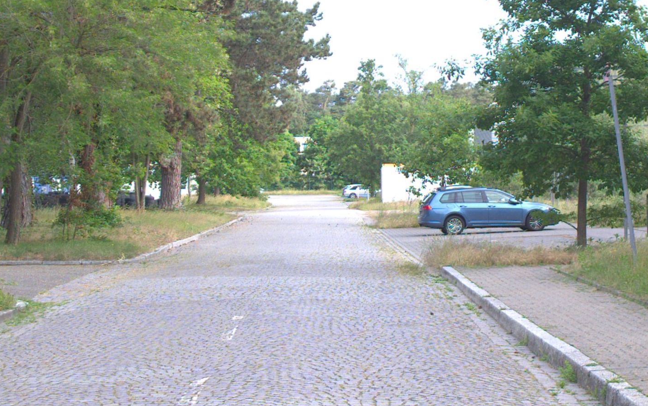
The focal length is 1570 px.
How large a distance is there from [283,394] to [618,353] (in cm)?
346

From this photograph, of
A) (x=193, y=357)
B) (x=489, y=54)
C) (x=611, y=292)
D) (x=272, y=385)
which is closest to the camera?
(x=272, y=385)

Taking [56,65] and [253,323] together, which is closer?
[253,323]

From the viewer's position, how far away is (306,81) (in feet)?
248

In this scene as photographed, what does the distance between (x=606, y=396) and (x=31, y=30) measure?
24.2 m

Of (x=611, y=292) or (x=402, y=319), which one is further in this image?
(x=611, y=292)

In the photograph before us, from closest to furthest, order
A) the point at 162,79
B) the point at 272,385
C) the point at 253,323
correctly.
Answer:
the point at 272,385 < the point at 253,323 < the point at 162,79

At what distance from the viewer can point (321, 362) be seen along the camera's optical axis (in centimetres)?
1349

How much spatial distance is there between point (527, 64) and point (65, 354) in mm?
14739

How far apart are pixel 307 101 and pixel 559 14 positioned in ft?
162

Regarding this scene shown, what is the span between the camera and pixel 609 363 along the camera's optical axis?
12900mm

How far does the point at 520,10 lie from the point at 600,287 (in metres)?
10.4

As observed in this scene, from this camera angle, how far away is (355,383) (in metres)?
12.1

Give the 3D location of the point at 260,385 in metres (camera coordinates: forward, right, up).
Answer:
(11.96, -0.48, -1.37)

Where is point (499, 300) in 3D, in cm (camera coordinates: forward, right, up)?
(2020, 226, -125)

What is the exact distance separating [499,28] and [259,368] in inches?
660

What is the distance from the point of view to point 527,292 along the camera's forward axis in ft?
70.1

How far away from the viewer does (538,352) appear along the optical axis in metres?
15.6

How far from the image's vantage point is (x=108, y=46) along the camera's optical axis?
3251 centimetres

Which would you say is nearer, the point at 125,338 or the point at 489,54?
the point at 125,338

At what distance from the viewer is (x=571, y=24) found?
30413mm

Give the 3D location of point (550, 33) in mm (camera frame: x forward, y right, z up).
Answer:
(28420, 4115, 3040)

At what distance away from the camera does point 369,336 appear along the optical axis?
16.0m
